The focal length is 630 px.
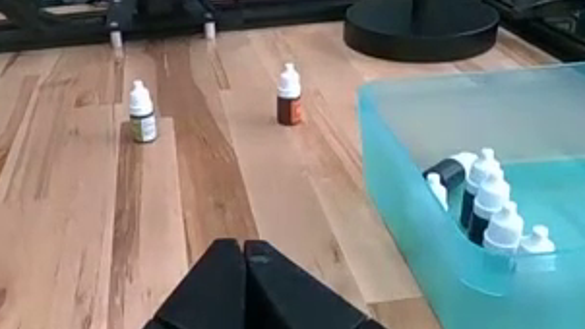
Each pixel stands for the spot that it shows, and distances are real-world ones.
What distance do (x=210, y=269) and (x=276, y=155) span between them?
0.38m

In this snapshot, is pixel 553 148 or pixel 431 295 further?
pixel 553 148

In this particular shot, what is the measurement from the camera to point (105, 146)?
48.2 cm

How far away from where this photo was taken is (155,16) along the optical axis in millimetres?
712

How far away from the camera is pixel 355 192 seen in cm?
42.4

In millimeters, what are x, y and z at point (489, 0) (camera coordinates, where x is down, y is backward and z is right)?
(-180, -733, 211)

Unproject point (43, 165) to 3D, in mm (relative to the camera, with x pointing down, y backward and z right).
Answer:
(1, -457, -189)

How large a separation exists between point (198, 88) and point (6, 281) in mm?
293

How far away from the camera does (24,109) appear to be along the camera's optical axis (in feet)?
1.80

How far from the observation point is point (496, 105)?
438mm

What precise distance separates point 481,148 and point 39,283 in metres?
0.30

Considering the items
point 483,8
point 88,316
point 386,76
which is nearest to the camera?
point 88,316

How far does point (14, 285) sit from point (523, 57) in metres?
0.51

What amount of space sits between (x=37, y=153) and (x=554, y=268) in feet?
1.20

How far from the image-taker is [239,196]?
1.375 feet

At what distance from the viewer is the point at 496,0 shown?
731 mm

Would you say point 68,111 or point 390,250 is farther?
point 68,111

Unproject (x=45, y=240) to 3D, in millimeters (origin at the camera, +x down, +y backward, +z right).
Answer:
(47, -371, -152)

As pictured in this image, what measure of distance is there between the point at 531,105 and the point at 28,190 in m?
0.35

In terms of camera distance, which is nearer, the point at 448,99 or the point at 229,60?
the point at 448,99

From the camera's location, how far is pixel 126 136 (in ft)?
1.64

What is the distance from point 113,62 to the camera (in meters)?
0.65

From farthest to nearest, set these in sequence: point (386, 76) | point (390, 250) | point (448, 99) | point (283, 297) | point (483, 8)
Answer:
point (483, 8) > point (386, 76) > point (448, 99) > point (390, 250) > point (283, 297)
